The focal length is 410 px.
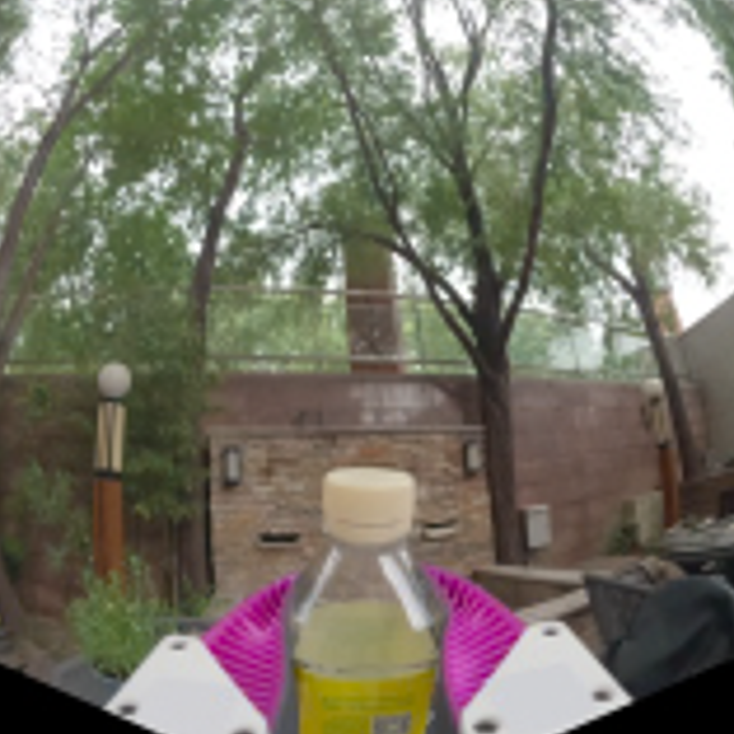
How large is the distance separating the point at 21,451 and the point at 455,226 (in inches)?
172.27

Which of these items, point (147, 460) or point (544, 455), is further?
point (544, 455)

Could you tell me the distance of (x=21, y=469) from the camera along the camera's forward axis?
6.954 feet

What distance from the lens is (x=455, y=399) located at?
154.70 inches

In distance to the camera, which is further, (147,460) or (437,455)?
(437,455)

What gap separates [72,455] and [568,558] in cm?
442.4

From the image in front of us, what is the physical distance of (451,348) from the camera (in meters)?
4.058

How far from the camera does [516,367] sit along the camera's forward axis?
3.845 metres

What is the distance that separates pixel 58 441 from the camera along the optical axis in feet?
7.482

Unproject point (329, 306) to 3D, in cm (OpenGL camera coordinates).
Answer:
(-35.3, 58.4, -385.8)

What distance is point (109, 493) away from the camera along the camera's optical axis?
6.990ft

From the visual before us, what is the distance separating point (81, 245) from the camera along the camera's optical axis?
278.0 cm

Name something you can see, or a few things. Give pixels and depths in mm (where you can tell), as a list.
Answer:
- brick wall (399,441): 3666 mm
- bottle (367,638)

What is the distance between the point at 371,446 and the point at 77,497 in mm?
2496

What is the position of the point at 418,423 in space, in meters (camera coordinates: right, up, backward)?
(0.480, -0.516, -3.763)

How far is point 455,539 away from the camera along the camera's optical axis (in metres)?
3.430

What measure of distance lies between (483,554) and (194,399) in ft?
9.514
